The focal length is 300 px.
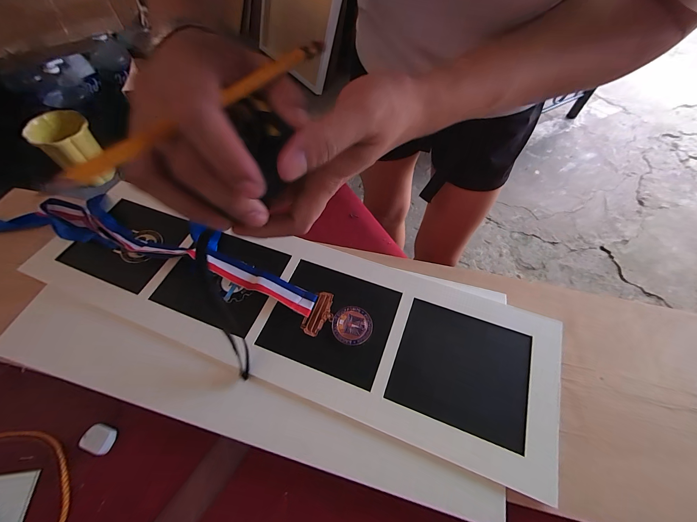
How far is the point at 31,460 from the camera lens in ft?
0.834

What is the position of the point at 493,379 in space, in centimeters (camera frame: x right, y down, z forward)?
(13.4, 10.9, 27.6)

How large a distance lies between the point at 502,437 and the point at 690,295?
139.0 centimetres

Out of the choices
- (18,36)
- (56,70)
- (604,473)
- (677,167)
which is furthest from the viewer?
(677,167)

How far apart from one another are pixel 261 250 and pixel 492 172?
38.7 centimetres

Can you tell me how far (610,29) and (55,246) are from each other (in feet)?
1.911

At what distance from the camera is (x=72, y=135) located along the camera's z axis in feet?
3.950

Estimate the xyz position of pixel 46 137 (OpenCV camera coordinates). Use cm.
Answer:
(-119.9, -49.3, 118.5)

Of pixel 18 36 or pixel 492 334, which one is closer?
pixel 492 334

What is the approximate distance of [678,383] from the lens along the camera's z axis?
0.876ft

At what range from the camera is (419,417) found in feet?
0.852

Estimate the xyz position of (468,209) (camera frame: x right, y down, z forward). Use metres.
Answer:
(0.218, -0.092, 0.540)

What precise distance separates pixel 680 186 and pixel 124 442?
6.723ft

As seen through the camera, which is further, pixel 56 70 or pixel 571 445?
pixel 56 70

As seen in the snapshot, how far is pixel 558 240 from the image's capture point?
1.197 metres

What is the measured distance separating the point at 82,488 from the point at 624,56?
1.850 ft

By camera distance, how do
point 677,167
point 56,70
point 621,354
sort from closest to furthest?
point 621,354, point 56,70, point 677,167

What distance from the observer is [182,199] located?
0.161 meters

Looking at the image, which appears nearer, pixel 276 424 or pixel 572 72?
pixel 572 72

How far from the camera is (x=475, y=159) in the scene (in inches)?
19.25

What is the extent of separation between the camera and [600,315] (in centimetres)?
30.1

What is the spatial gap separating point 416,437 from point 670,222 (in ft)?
5.453

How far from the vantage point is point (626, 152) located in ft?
4.854
